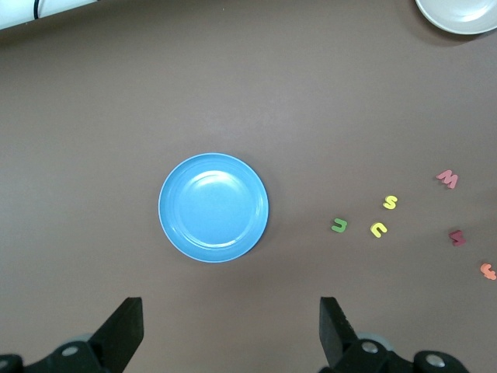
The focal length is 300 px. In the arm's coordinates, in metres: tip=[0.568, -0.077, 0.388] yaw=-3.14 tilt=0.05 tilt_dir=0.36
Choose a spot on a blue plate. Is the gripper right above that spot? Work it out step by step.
Blue plate: at (213, 197)
Spot straight below the gripper: (255, 201)
Error right in the image ≈ -0.078 m
Error up in the image ≈ 0.008 m
Image right, in the arm's axes = (cos(yaw), sin(yaw)) = (cos(-3.14), sin(-3.14)) = (-1.000, -0.002)
Image up, in the arm's axes = (-sin(yaw), cos(yaw)) = (0.002, -1.000)
Move = error right · image right + error up · image up = -0.078 · (-1.000, -0.002) + 0.008 · (0.002, -1.000) = (0.078, -0.008) m
Target = tip + move = (0.568, -0.077) + (0.078, -0.008) = (0.646, -0.085) m
Length of the move = √(0.078² + (-0.008)²) = 0.078 m
Lined up (within 0.02 m)? 0.078 ≥ 0.02, so no
